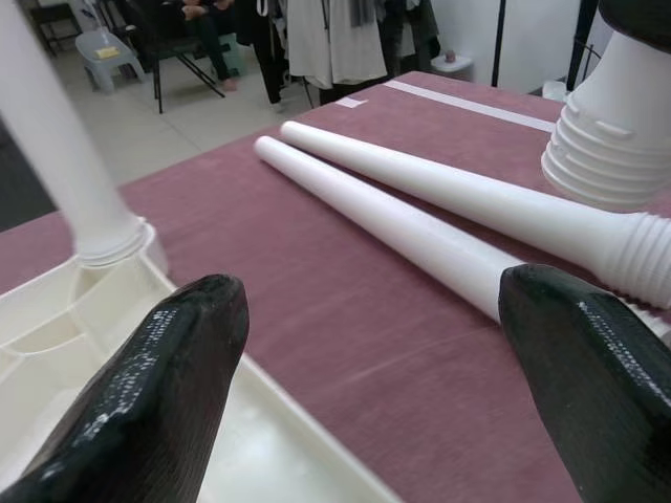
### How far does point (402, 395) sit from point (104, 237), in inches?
8.2 inches

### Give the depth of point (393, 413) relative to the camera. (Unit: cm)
21.0 centimetres

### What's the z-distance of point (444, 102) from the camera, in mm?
539 millimetres

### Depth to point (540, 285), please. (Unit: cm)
8.3 centimetres

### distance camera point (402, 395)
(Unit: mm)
217 millimetres

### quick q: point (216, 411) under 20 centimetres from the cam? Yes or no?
Yes

